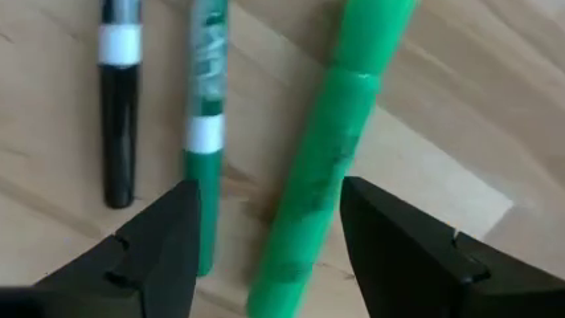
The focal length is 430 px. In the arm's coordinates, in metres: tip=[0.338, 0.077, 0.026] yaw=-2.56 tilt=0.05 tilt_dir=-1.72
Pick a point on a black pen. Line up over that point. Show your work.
Black pen: at (119, 48)
Going straight down, the gripper lands at: (261, 140)
Error right in the image ≈ -0.042 m
Error up in the image ≈ 0.033 m
Image right, in the arm's axes = (cos(yaw), sin(yaw)) = (cos(-2.56), sin(-2.56)) = (-0.836, -0.549)
Image up, in the arm's axes = (-sin(yaw), cos(yaw)) = (0.549, -0.836)
Move = error right · image right + error up · image up = -0.042 · (-0.836, -0.549) + 0.033 · (0.549, -0.836) = (0.053, -0.005) m
Target = tip + move = (0.338, 0.077) + (0.053, -0.005) = (0.391, 0.072) m
Distance to move = √(0.053² + (-0.005)²) = 0.053 m
Lined up before the move (within 0.02 m)? 0.053 ≥ 0.02, so no
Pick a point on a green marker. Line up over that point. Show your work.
Green marker: at (381, 3)
Going straight down, the gripper lands at: (261, 140)
Error right in the image ≈ 0.029 m
Error up in the image ≈ 0.046 m
Image right, in the arm's axes = (cos(yaw), sin(yaw)) = (cos(-2.56), sin(-2.56)) = (-0.836, -0.549)
Image up, in the arm's axes = (-sin(yaw), cos(yaw)) = (0.549, -0.836)
Move = error right · image right + error up · image up = 0.029 · (-0.836, -0.549) + 0.046 · (0.549, -0.836) = (0.001, -0.054) m
Target = tip + move = (0.338, 0.077) + (0.001, -0.054) = (0.339, 0.023) m
Distance to move = √(0.001² + (-0.054)²) = 0.054 m
Lined up before the move (within 0.02 m)? 0.054 ≥ 0.02, so no
